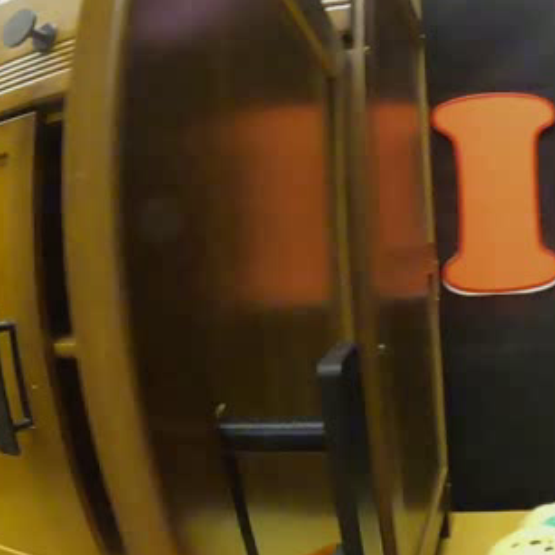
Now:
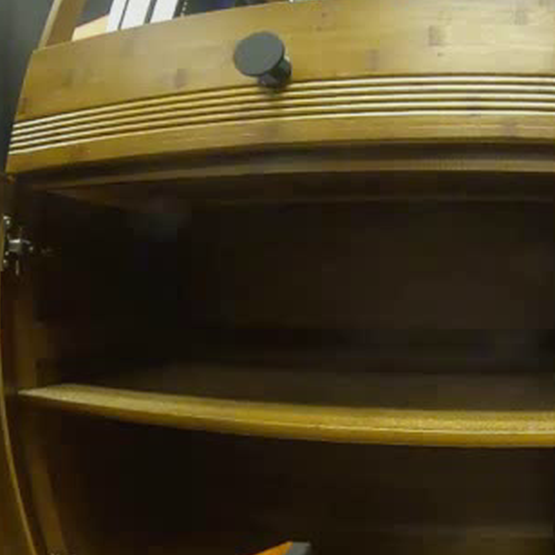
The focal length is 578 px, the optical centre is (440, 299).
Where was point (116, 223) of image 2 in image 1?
hidden
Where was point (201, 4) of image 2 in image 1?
out of view
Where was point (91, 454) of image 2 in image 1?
out of view
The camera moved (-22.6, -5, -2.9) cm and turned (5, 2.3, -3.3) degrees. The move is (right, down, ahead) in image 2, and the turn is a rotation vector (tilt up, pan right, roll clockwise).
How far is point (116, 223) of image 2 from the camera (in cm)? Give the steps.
Same point in image 1: hidden, so can't triangulate
Depth by eye ≈ 64.4 cm
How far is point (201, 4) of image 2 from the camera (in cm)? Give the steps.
Same point in image 1: out of view, so can't triangulate
Depth by eye ≈ 54.3 cm
